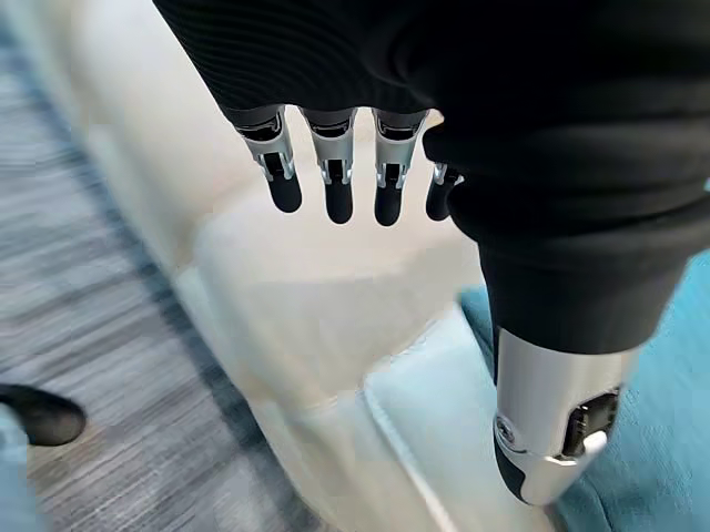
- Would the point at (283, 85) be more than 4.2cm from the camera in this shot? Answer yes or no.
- Yes.
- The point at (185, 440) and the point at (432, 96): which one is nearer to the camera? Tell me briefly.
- It's the point at (432, 96).
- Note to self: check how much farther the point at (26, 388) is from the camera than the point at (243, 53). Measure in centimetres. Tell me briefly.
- Looks like 39.2cm.
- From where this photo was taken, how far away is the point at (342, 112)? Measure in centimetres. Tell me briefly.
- It's roughly 12.2cm from the lens.
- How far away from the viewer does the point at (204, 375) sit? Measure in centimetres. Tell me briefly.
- 57.8cm from the camera.
